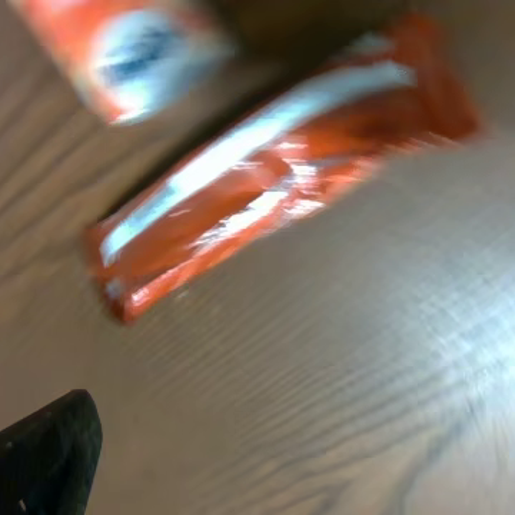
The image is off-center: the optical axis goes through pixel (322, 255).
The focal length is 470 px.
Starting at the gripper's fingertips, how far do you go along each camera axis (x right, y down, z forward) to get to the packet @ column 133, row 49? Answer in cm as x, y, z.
[-6.8, -11.0, 7.2]
